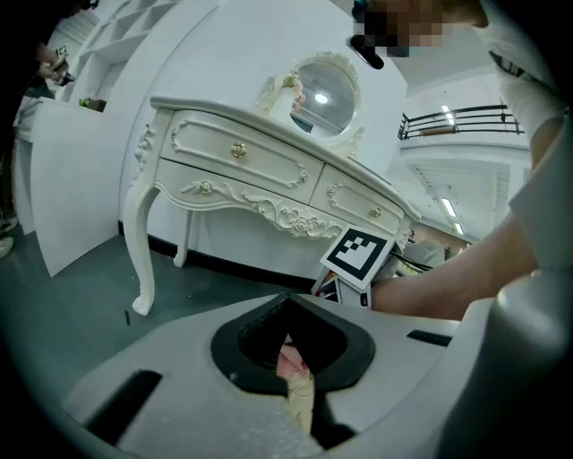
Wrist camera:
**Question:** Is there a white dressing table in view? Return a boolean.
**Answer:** true

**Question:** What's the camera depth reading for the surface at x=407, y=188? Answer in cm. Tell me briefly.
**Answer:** I'd estimate 331.6 centimetres.

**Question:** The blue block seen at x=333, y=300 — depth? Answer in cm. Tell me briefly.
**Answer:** I can't answer that: there isn't a blue block in the photo.

